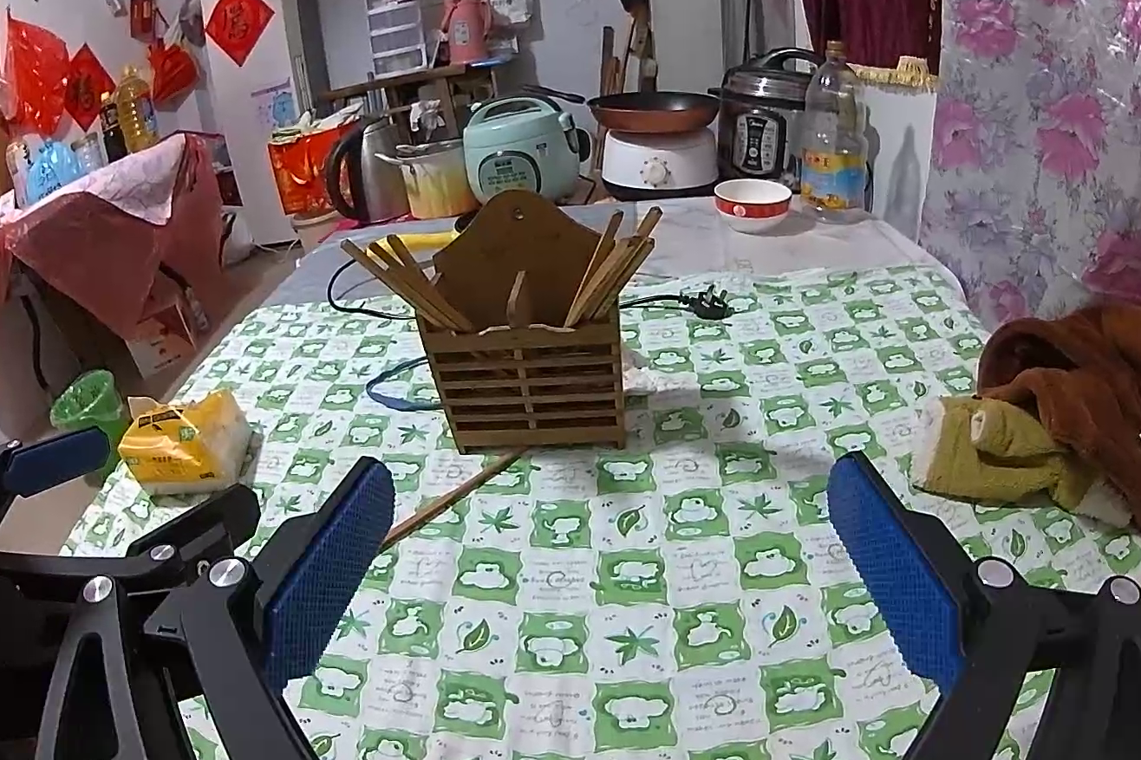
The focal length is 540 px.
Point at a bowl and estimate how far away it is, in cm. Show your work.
Position in the image: (752, 206)
Edge pixels: (716, 205), (789, 205)
Span in the image = 789 - 716 = 73 px
Physical span: about 11.0 cm
Depth = focal length * physical span / span in the image = 540 * 11.0 / 73 = 81.4 cm
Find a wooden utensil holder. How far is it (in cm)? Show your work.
Position in the image: (531, 386)
Edge pixels: (437, 389), (621, 375)
Span in the image = sqrt((621 - 437)^2 + (389 - 375)^2) = 185 px
Physical span: about 14.2 cm
Depth = focal length * physical span / span in the image = 540 * 14.2 / 185 = 41.4 cm
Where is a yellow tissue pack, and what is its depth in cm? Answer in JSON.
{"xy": [179, 449], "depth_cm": 34.6}
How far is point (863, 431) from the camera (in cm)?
40.0
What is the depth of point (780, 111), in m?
0.880
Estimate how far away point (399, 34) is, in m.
1.876
